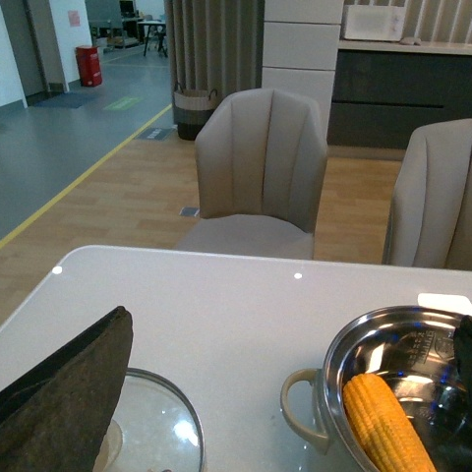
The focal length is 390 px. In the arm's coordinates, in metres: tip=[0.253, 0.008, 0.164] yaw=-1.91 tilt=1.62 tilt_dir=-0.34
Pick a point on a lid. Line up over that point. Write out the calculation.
Lid: at (153, 422)
Spot straight below the gripper: below the image
Error right in the image ≈ -0.117 m
Error up in the image ≈ 0.226 m
Image right, in the arm's axes = (cos(yaw), sin(yaw)) = (cos(-1.91), sin(-1.91)) = (-0.333, -0.943)
Image up, in the arm's axes = (-sin(yaw), cos(yaw)) = (0.943, -0.333)
Move = error right × image right + error up × image up = -0.117 × (-0.333, -0.943) + 0.226 × (0.943, -0.333) = (0.252, 0.035) m
Target = tip + move = (0.253, 0.008) + (0.252, 0.035) = (0.505, 0.043) m
Distance to move = √(0.252² + 0.035²) = 0.254 m
Already lined up (within 0.02 m)? 0.254 ≥ 0.02, so no
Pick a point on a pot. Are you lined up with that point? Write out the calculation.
Pot: at (336, 370)
Spot straight below the gripper: below the image
Error right in the image ≈ 0.074 m
Error up in the image ≈ 0.196 m
Image right, in the arm's axes = (cos(yaw), sin(yaw)) = (cos(-1.91), sin(-1.91)) = (-0.333, -0.943)
Image up, in the arm's axes = (-sin(yaw), cos(yaw)) = (0.943, -0.333)
Move = error right × image right + error up × image up = 0.074 × (-0.333, -0.943) + 0.196 × (0.943, -0.333) = (0.160, -0.135) m
Target = tip + move = (0.253, 0.008) + (0.160, -0.135) = (0.413, -0.127) m
Distance to move = √(0.160² + (-0.135)²) = 0.209 m
Lined up (within 0.02 m)? 0.209 ≥ 0.02, so no
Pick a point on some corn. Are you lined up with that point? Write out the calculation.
Corn: at (384, 429)
Spot straight below the gripper: below the image
Error right in the image ≈ 0.111 m
Error up in the image ≈ 0.146 m
Image right, in the arm's axes = (cos(yaw), sin(yaw)) = (cos(-1.91), sin(-1.91)) = (-0.333, -0.943)
Image up, in the arm's axes = (-sin(yaw), cos(yaw)) = (0.943, -0.333)
Move = error right × image right + error up × image up = 0.111 × (-0.333, -0.943) + 0.146 × (0.943, -0.333) = (0.101, -0.153) m
Target = tip + move = (0.253, 0.008) + (0.101, -0.153) = (0.354, -0.145) m
Distance to move = √(0.101² + (-0.153)²) = 0.183 m
Lined up (within 0.02 m)? 0.183 ≥ 0.02, so no
